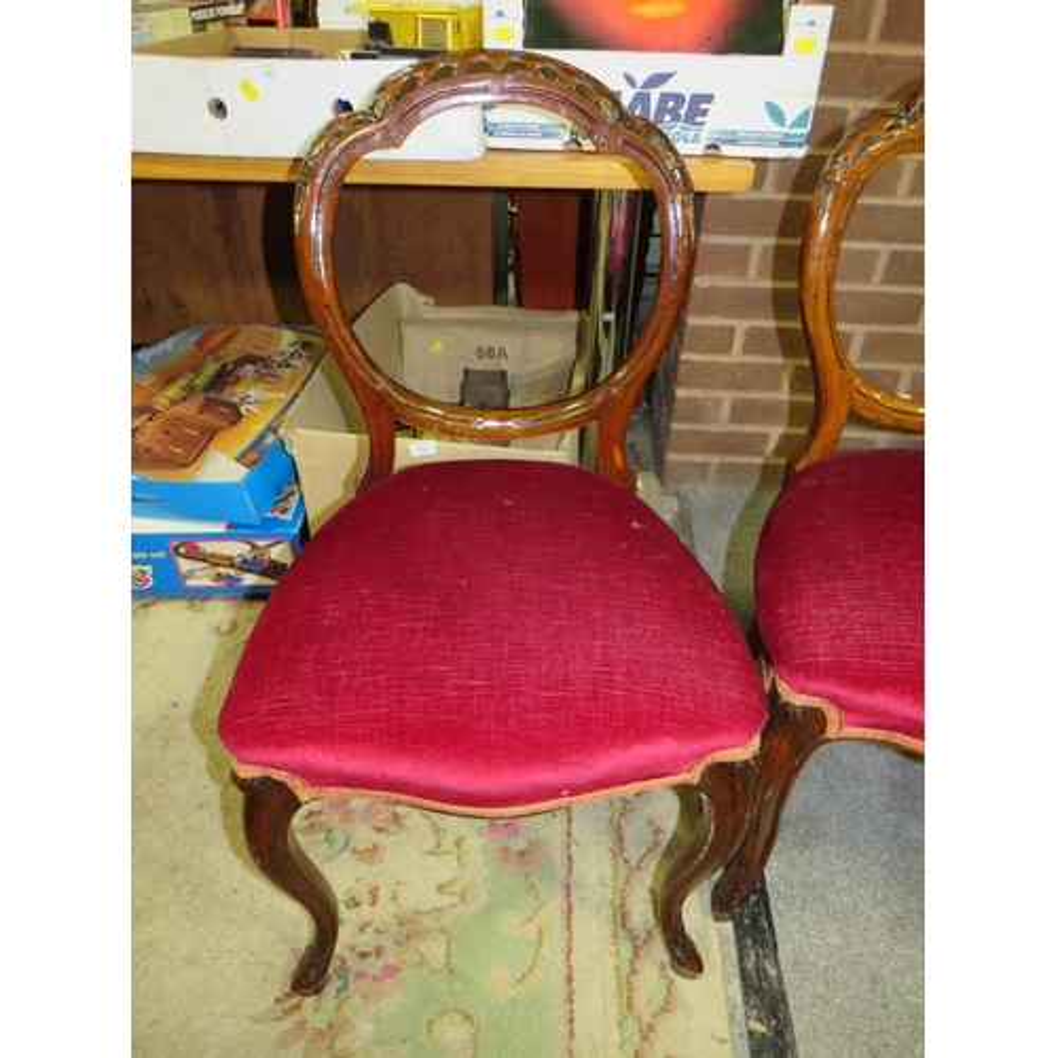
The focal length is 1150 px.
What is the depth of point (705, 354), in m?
1.733
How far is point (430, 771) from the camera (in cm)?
95.9
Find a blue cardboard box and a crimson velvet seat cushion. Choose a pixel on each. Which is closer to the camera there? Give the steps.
Blue cardboard box: at (216, 420), depth ≈ 156.6 cm
Crimson velvet seat cushion: at (491, 648), depth ≈ 99.6 cm
Compare the depths: 99.6 < 156.6
Closer to the camera: crimson velvet seat cushion
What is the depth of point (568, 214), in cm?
177.2
